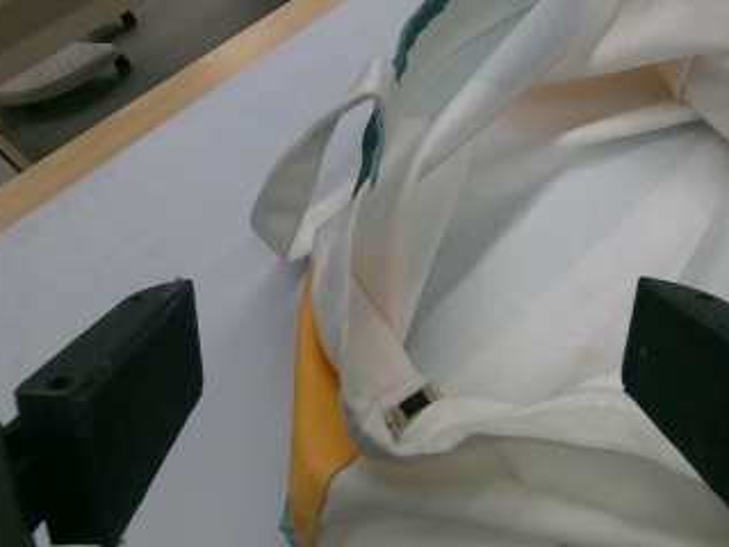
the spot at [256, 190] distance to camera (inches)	12.6
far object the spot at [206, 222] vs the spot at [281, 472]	spot at [206, 222]
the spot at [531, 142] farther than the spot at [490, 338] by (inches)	2.0
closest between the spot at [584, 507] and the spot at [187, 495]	spot at [584, 507]
